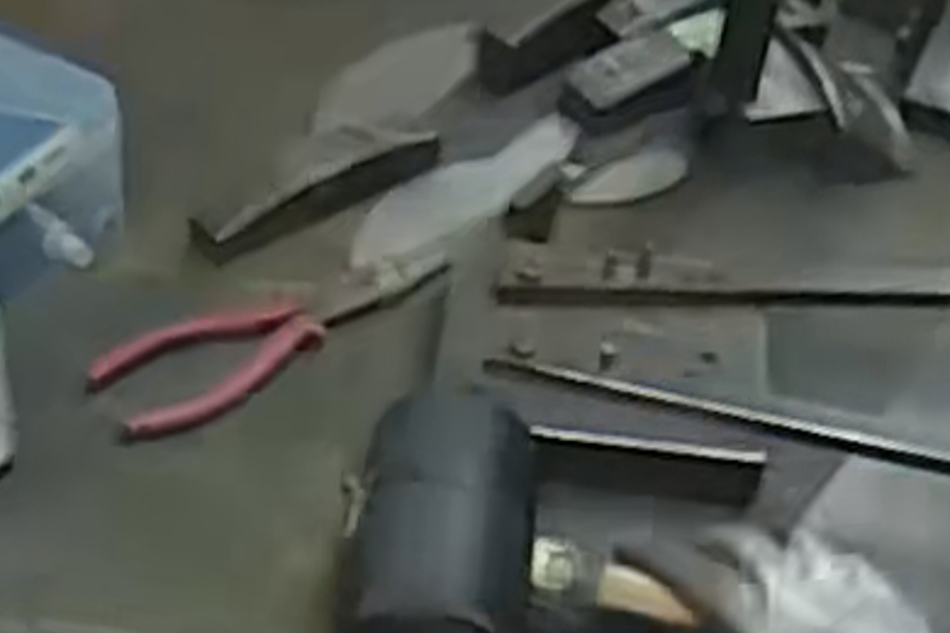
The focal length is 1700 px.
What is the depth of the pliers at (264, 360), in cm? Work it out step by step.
Edges: (85, 390), (448, 268)
Physical span across the line of sight ≈ 17.5 cm
Apparent span = √((448 − 85)² + (390 − 268)²) = 383 px
Depth = focal length × physical span ÷ apparent span = 1700 × 17.5 ÷ 383 = 77.7 cm
